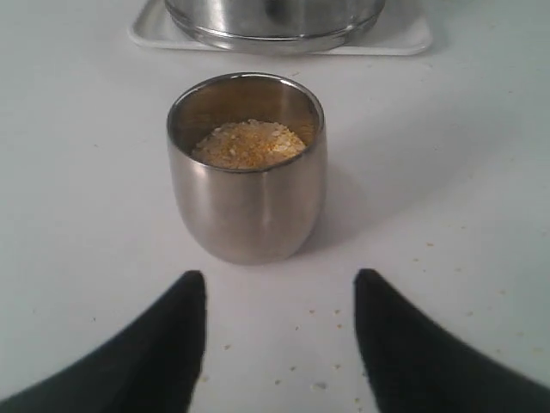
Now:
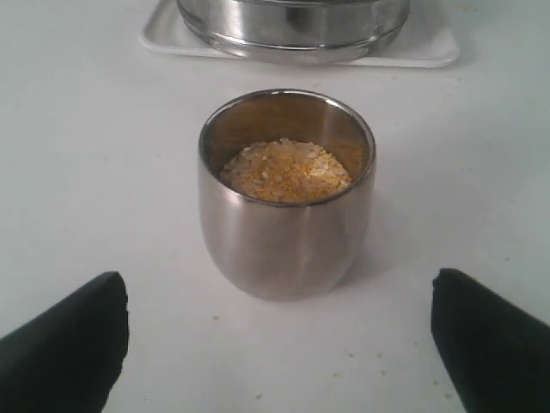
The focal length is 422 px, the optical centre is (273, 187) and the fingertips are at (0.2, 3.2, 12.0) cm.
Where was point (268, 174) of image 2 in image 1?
[236, 151]
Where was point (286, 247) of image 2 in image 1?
[247, 211]
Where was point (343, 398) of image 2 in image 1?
[302, 347]
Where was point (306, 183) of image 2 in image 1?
[269, 158]
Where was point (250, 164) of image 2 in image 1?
[220, 143]
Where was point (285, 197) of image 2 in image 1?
[245, 167]
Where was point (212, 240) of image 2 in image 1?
[185, 209]
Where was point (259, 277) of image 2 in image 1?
[228, 241]
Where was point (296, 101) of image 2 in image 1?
[256, 83]
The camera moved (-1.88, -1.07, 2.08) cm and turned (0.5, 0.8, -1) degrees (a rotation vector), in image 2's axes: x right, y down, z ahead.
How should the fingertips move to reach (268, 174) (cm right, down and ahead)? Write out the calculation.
Match in image 1: (236, 151)
Lens distortion: small
With the camera's turn undone = (236, 151) rotated by (-0.5, -0.8, 1) degrees = (231, 154)
Disparity in x = 231 - 268 = -37 px
Pixels from centre = 231 - 273 = -42 px
Depth = (focal length * move right - pixels from centre * move ahead) / disparity = (422 * (-1.88) - (-42) * 2.08) / (-37) = (-793.36 - (-87.36)) / (-37) = -706 / (-37) = 19.1 cm
Right of the camera = (x - centre x) * depth / focal length = (268 - 273) * 19.1 / 422 = -0.2 cm
Down from the camera = (y - centre y) * depth / focal length = (174 - 187) * 19.1 / 422 = -0.6 cm
From the fingertips = (right, down, depth) - fingertips = (-0.2, -0.6, 19.1) - (0.2, 3.2, 12.0) = (-0.4, -3.8, 7.1) cm
Between the fingers? no
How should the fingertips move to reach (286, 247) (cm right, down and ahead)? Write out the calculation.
Match in image 1: (247, 211)
Lens distortion: small
With the camera's turn undone = (247, 211) rotated by (-0.5, -0.8, 1) degrees = (241, 214)
Disparity in x = 241 - 286 = -45 px
Pixels from centre = 241 - 273 = -32 px
Depth = (focal length * move right - pixels from centre * move ahead) / disparity = (422 * (-1.88) - (-32) * 2.08) / (-45) = (-793.36 - (-66.56)) / (-45) = -726.8 / (-45) = 16.2 cm
Right of the camera = (x - centre x) * depth / focal length = (286 - 273) * 16.2 / 422 = 0.5 cm
Down from the camera = (y - centre y) * depth / focal length = (247 - 187) * 16.2 / 422 = 2.3 cm
From the fingertips = (right, down, depth) - fingertips = (0.5, 2.3, 16.2) - (0.2, 3.2, 12.0) = (0.3, -0.9, 4.2) cm
Between the fingers? no
